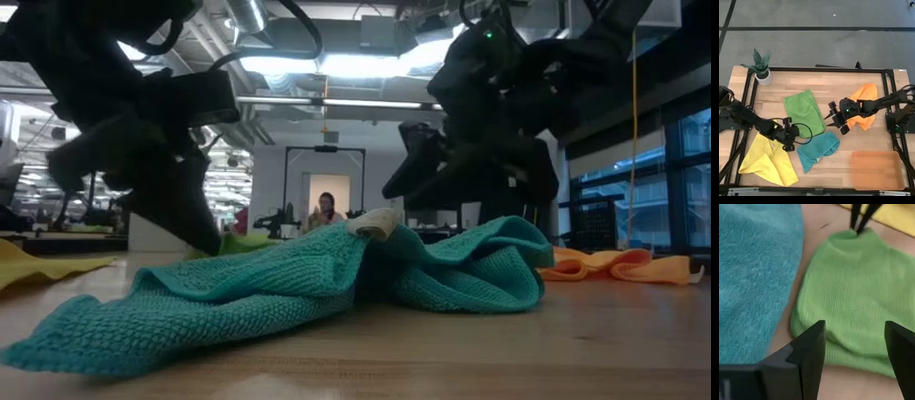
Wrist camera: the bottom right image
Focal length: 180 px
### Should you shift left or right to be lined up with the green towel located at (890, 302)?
Right

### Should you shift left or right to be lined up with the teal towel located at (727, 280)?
Left

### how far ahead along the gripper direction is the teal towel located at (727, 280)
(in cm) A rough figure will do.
4 cm

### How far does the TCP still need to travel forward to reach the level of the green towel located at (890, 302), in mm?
110 mm

